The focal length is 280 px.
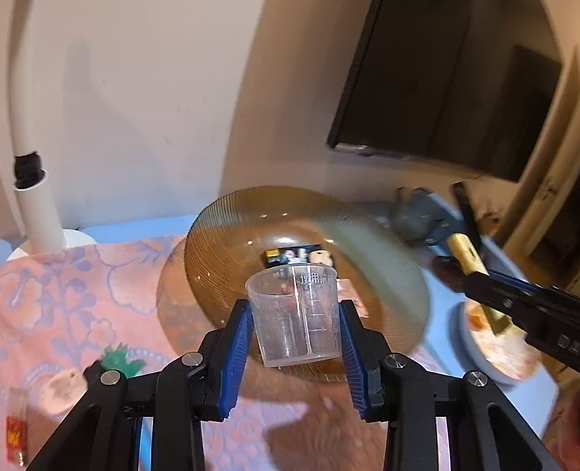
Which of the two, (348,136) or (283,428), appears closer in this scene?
(283,428)

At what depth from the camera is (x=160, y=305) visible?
0.858 ft

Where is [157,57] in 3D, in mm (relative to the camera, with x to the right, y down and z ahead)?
(-150, -200, 241)

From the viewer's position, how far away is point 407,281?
319 millimetres

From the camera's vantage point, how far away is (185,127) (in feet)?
1.04

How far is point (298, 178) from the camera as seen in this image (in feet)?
1.51

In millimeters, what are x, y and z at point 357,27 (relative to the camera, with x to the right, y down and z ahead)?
(96, -299, 311)

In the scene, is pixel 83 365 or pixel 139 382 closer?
pixel 139 382

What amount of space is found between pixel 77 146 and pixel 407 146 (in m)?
0.44

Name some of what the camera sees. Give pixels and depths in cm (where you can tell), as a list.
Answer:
- ribbed amber glass bowl (223, 250)
- green toy (118, 359): 20.0 cm
- clear plastic measuring cup (293, 314)
- pink flowered cloth (23, 309)
- red lighter (16, 432)

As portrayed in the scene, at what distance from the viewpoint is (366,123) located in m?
0.31

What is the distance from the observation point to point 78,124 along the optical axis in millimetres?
239

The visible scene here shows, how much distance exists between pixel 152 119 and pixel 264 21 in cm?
18.2

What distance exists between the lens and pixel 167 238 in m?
0.33

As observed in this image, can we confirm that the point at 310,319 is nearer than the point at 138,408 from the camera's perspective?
No

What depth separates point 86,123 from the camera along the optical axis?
9.63 inches

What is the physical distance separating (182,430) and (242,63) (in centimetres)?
35.6

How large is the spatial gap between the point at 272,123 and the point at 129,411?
0.38 m
